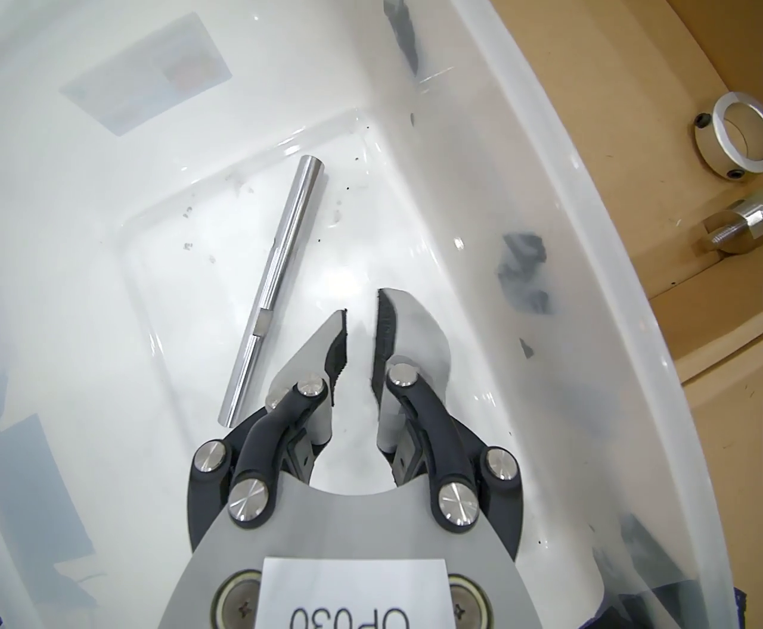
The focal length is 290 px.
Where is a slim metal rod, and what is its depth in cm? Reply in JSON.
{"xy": [308, 171], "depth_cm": 16.3}
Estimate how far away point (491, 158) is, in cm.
8.2
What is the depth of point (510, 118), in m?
0.067
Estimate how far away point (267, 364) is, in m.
0.165
